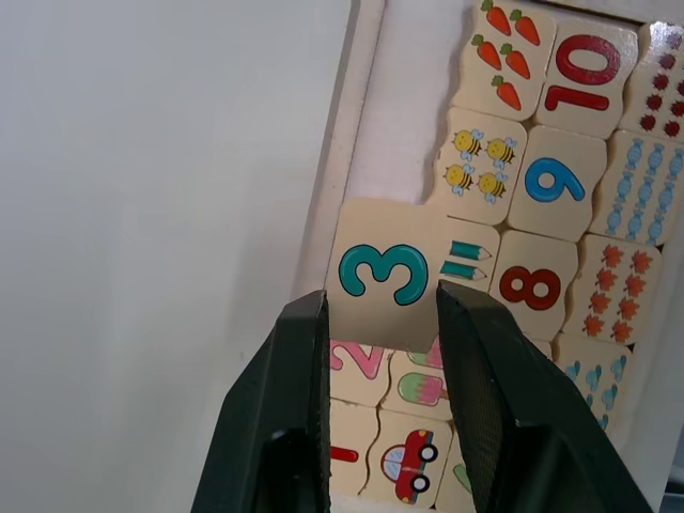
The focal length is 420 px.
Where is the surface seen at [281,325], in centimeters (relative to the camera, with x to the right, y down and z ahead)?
(-1.2, 1.3, 8.2)

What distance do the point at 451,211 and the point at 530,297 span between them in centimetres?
4.1

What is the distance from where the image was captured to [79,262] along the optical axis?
15.4cm

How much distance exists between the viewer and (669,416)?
6.13 inches

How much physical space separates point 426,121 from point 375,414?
0.343ft

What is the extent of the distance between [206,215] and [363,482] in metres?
0.114

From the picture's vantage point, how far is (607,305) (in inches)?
5.73

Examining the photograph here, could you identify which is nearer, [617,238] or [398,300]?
[398,300]

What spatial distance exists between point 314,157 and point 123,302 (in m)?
0.089

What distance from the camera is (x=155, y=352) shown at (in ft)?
0.515

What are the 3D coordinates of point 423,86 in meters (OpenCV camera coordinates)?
(0.027, -0.058, 0.142)

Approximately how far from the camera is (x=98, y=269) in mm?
154

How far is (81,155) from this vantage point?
0.489ft

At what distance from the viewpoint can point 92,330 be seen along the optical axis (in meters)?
0.157

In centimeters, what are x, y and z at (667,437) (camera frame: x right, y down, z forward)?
(12.1, 6.7, 15.7)

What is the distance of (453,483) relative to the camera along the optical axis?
0.509ft

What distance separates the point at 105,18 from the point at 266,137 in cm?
6.9

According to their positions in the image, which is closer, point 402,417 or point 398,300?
point 398,300

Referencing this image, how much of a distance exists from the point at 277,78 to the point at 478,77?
2.66 inches

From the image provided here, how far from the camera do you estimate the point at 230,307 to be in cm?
15.4
